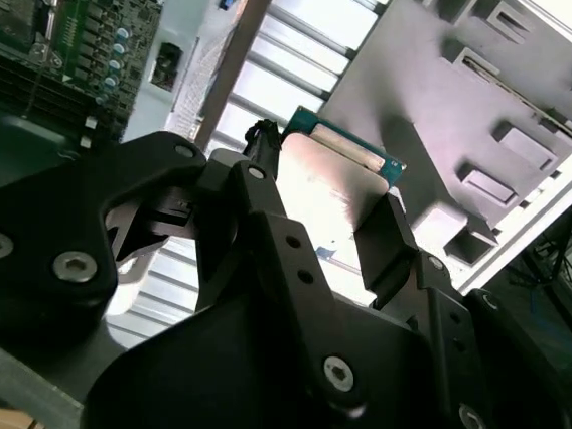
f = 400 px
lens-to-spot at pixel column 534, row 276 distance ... 113.7 centimetres
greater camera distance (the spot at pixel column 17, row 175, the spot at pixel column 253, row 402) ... the spot at pixel column 17, row 175
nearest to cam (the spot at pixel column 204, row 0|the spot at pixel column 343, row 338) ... the spot at pixel column 343, row 338
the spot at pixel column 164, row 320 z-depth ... 51.5 centimetres
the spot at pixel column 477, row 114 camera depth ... 33.8 centimetres
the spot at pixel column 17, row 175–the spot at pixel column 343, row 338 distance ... 31.9 centimetres
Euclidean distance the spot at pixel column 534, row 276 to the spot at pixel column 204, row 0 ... 126.7 centimetres
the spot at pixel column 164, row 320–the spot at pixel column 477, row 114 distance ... 42.8 centimetres
